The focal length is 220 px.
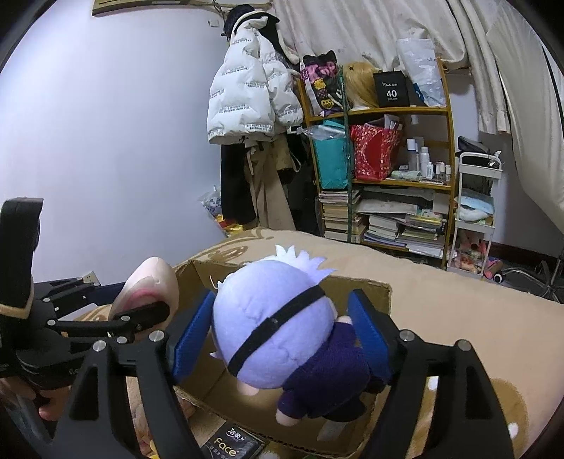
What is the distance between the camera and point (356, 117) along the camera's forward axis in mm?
857

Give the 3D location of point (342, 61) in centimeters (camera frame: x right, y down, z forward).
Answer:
(32.4, -90.5, 84.7)

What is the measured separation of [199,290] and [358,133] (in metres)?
0.90

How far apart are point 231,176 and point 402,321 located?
1041 millimetres

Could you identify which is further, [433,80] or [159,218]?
[159,218]

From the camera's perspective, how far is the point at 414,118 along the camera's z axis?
863mm

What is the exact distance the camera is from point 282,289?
10.3cm

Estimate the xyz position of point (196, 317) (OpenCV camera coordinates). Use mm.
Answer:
(-38, 38, 88)

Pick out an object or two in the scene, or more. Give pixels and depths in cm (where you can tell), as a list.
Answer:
- pink block [148,286]: 14.7 cm
- plush doll [278,332]: 9.1 cm
- box [378,298]: 17.7 cm
- black Face packet [232,445]

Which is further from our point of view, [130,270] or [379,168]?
[130,270]

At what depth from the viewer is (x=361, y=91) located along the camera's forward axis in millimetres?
780

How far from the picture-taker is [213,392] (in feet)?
0.67

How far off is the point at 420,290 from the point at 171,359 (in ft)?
1.16

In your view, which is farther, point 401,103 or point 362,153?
point 362,153

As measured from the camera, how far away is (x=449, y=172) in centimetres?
69.6

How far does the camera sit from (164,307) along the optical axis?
15.6 cm

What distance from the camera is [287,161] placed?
1.14 meters

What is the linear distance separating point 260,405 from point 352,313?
178 millimetres
